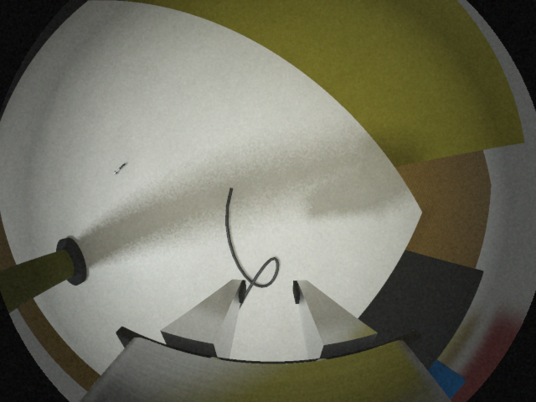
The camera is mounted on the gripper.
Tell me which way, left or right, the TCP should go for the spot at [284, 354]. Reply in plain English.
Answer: The spot at [284, 354] is positioned to the gripper's right.
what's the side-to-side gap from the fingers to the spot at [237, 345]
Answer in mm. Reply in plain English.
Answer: The lateral shift required before the jaws line up with the spot at [237, 345] is 53 millimetres left.
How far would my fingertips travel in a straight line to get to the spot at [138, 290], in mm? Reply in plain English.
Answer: The spot at [138, 290] is located 234 millimetres from the end effector's fingertips.
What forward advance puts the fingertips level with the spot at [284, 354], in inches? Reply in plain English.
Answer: Projected onto the approach axis, the distance from the fingertips to the spot at [284, 354] comes to 4.2 inches.
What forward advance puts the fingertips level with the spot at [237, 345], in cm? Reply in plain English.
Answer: Along where the gripper points, the separation between its tips and the spot at [237, 345] is 9.6 centimetres.
